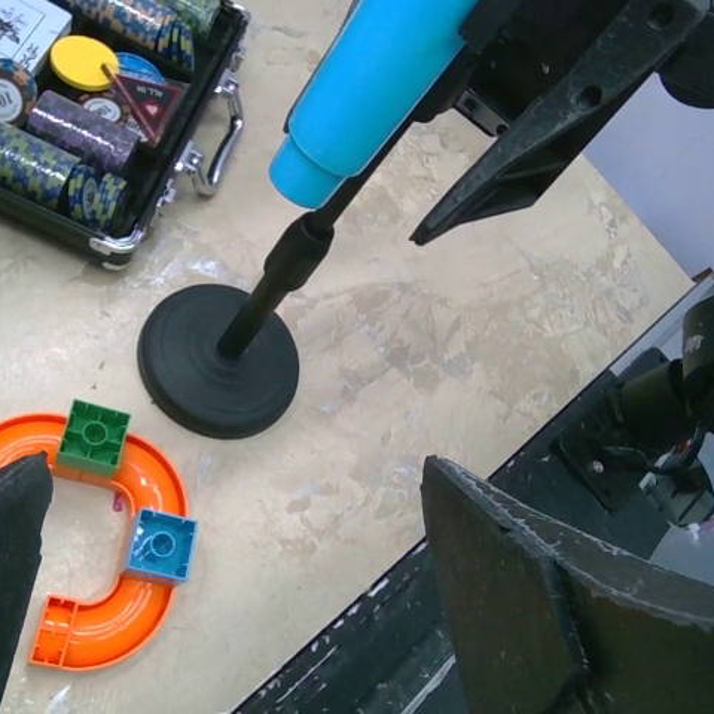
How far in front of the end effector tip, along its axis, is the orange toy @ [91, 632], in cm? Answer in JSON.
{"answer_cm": 3.0}
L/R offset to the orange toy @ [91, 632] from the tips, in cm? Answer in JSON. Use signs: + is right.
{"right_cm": -8.1}
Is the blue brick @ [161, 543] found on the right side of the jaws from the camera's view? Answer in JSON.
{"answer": false}
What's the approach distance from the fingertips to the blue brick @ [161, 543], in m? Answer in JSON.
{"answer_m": 0.072}
